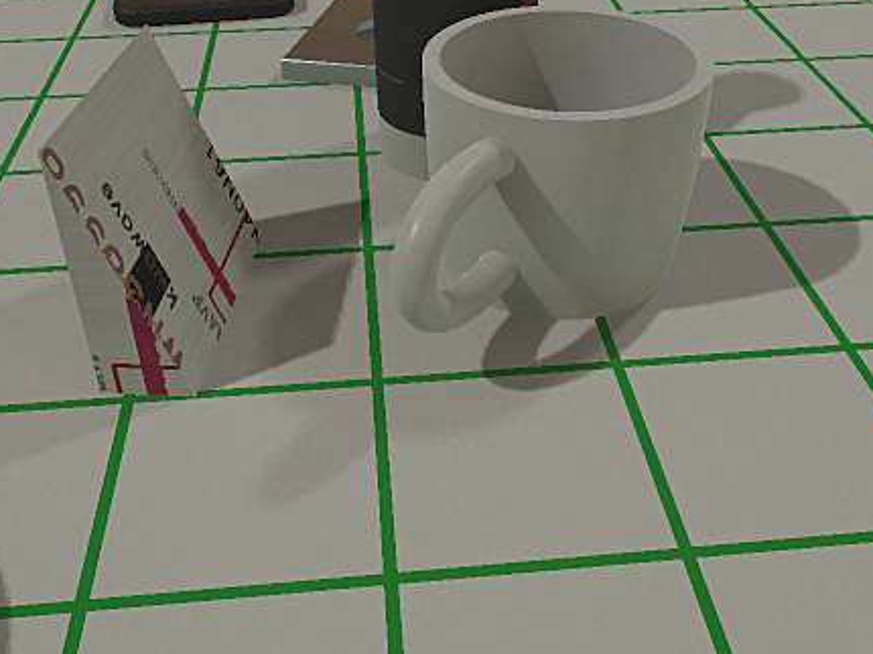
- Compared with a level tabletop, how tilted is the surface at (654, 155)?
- approx. 89°
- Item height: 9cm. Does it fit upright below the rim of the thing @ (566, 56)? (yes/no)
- no
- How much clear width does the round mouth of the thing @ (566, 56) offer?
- approx. 6cm
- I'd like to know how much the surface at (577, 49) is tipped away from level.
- approx. 89°
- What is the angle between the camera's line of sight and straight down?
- approx. 53°
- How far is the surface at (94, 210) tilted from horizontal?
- approx. 70°
